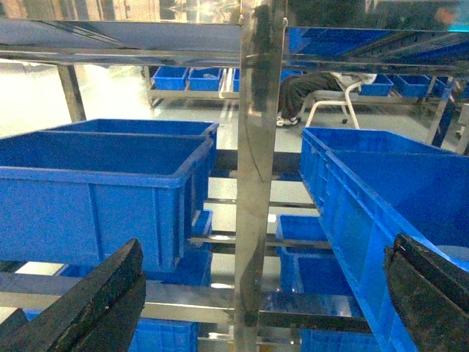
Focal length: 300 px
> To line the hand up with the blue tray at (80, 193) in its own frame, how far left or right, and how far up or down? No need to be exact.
Left: 10 inches and down: 7 inches
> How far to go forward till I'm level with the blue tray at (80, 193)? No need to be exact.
12 inches
